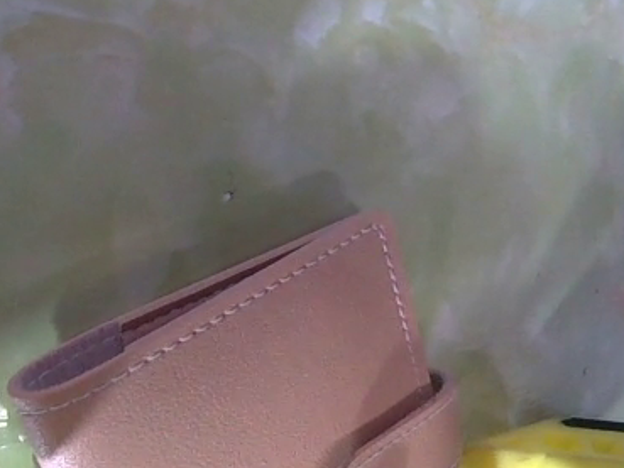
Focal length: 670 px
- For this image, determine the depth of pixel <569, 286>.
- Maybe 206 mm.
- What's the camera depth reading for pixel <213, 367>?
- Somewhere near 111 mm.
- Report the depth value at pixel <487, 428>.
- About 193 mm from the camera.
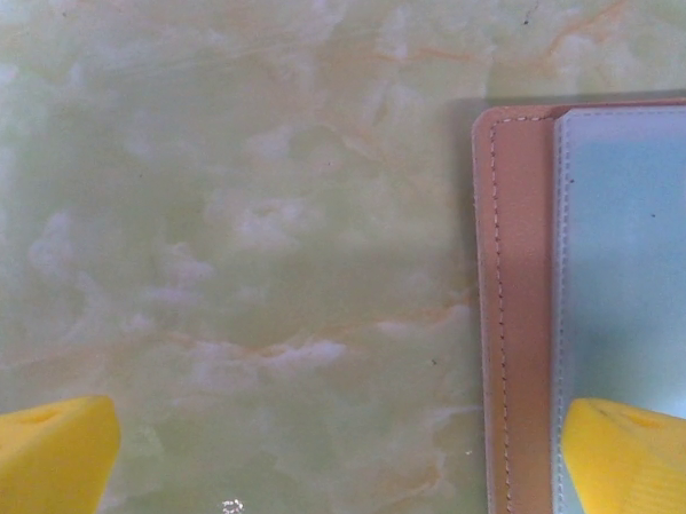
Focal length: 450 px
- For this image, determine the depth of pixel <561, 64>.
- Maybe 102 mm.
- What's the camera depth reading for pixel <339, 1>?
- Somewhere near 103 mm.
- Report the depth value at pixel <584, 275>.
- About 95 mm from the camera.
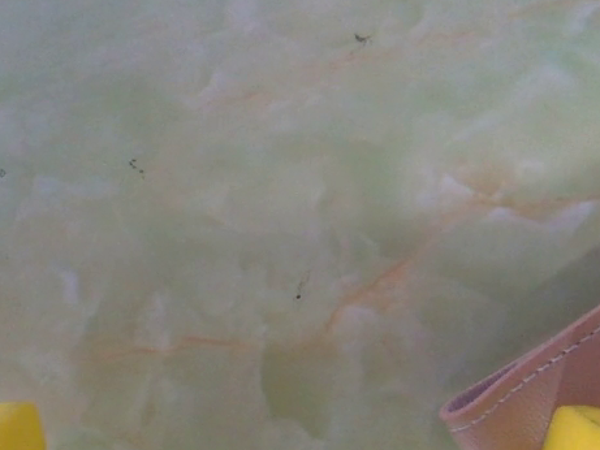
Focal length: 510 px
- For this image, determine the depth of pixel <264, 70>.
- Maybe 106 mm.
- What's the camera depth reading for pixel <434, 310>?
- Somewhere near 103 mm.
- Report the depth value at pixel <440, 376>.
- About 102 mm from the camera.
